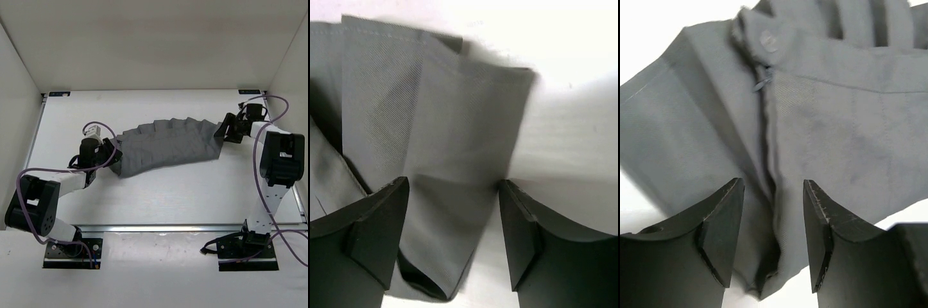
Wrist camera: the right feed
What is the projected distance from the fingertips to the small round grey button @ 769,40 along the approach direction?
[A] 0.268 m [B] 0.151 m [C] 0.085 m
[C] 0.085 m
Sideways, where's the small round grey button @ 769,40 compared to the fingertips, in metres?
left by 0.003 m
